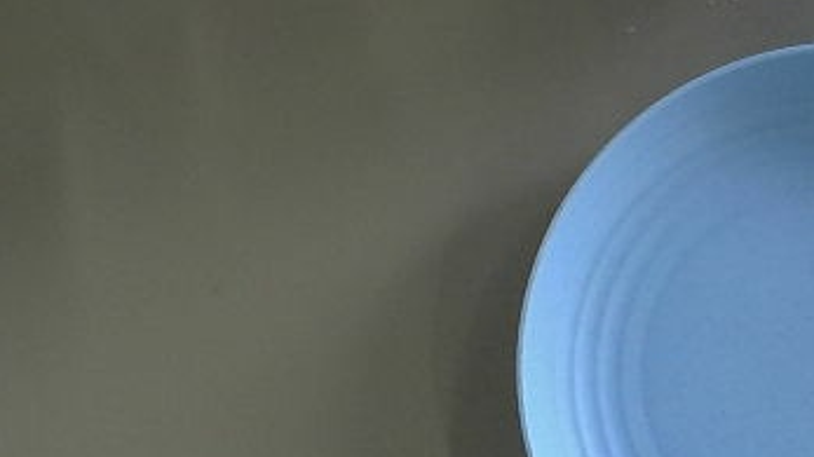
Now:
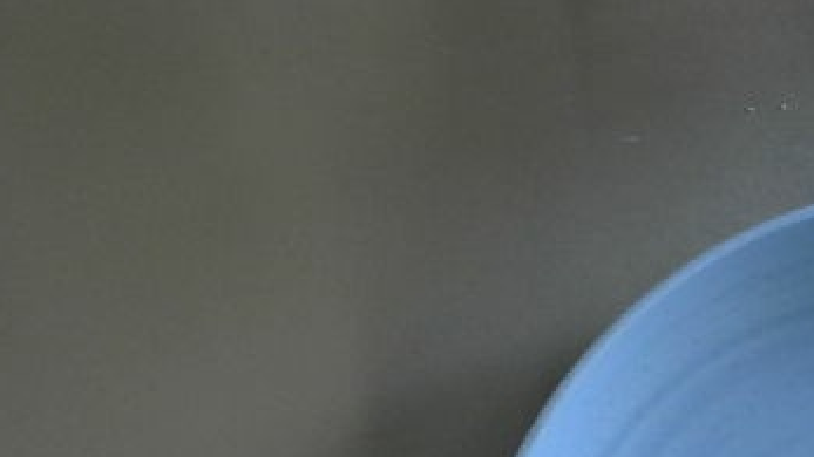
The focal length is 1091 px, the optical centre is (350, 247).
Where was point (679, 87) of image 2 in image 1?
out of view
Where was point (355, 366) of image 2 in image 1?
[458, 187]
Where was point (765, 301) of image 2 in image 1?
[713, 126]
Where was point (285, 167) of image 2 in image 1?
[406, 68]
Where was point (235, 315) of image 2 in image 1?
[383, 161]
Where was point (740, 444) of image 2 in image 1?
[703, 218]
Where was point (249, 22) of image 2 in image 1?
out of view
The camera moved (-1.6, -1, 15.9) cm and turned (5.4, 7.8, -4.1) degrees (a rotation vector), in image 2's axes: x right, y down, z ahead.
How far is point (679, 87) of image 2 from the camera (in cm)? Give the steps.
In image 1: out of view, so can't triangulate
Depth ≈ 27.0 cm
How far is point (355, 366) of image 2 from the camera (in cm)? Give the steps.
In image 1: (458, 187)
Lens distortion: small
With the camera's turn undone = (458, 187) rotated by (-5.4, -7.8, 4.1) degrees = (309, 293)
Shift in y = 293 - 366 = -73 px
Pixels from centre = 293 - 247 = 46 px
Depth = (focal length × move down - pixels from centre × move ahead) / shift = (1091 × (-1) - 46 × 15.9) / (-73) = (-1091 - 731.4) / (-73) = -1822.4 / (-73) = 25.0 cm
